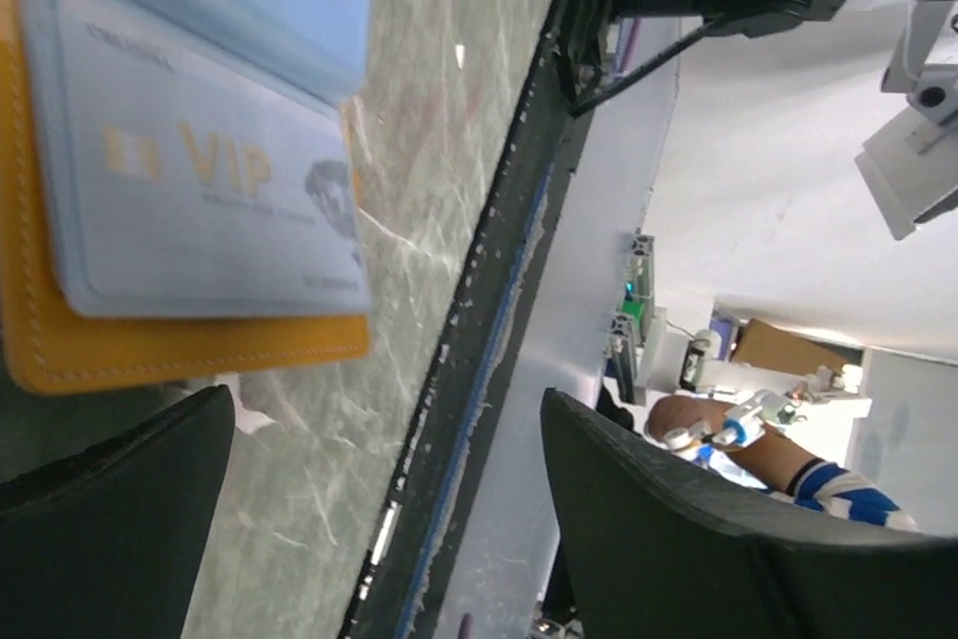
Quick sanity check: is the pale blue credit card at (x=199, y=190) closer than 12 cm to the end effector tips? Reply YES or NO.

YES

